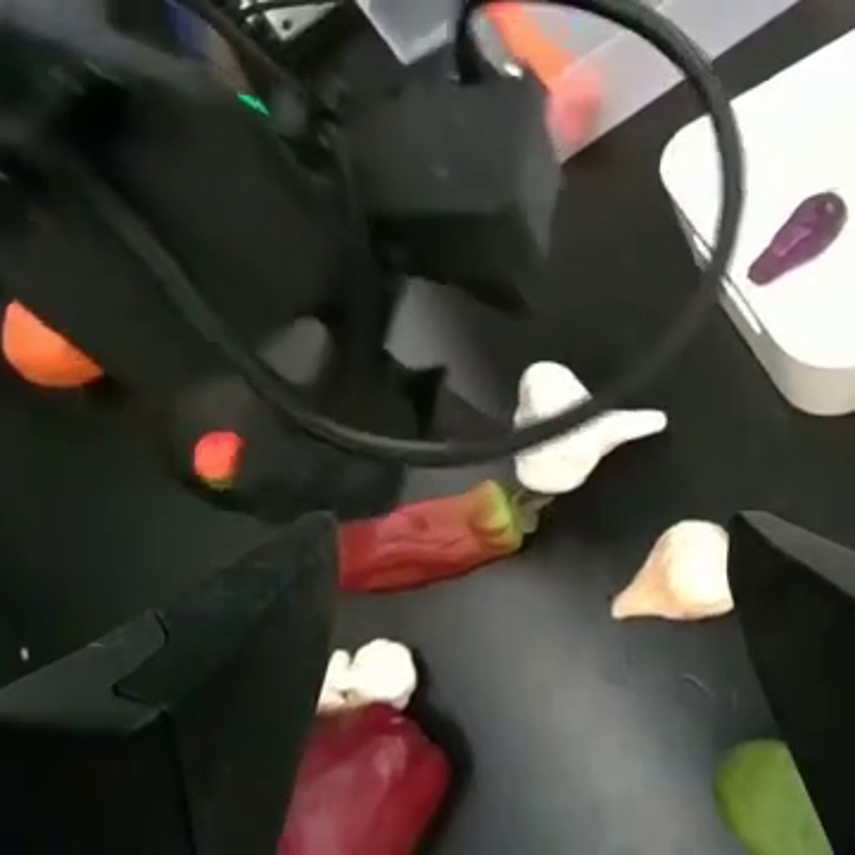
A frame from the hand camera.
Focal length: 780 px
<question>the red pepper near [414, 547] less than 630 mm from the end effector fingertips
(yes/no)</question>
<answer>yes</answer>
